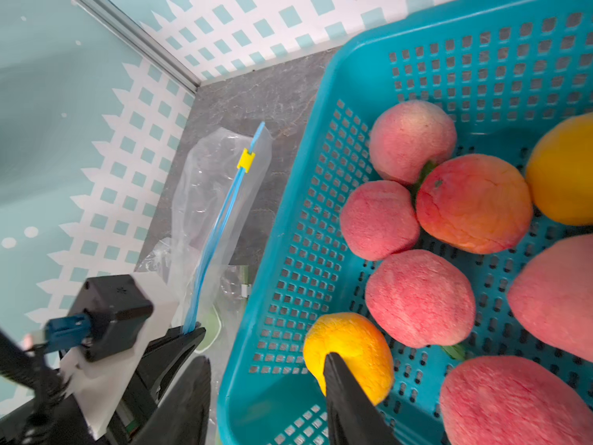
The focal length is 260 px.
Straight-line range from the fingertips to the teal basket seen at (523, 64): 0.264 metres.
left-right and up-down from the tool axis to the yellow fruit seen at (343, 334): 0.063 metres right, then 0.083 metres down.
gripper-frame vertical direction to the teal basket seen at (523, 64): Up.
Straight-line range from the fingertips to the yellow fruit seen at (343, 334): 0.142 metres.
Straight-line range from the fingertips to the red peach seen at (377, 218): 0.169 metres.
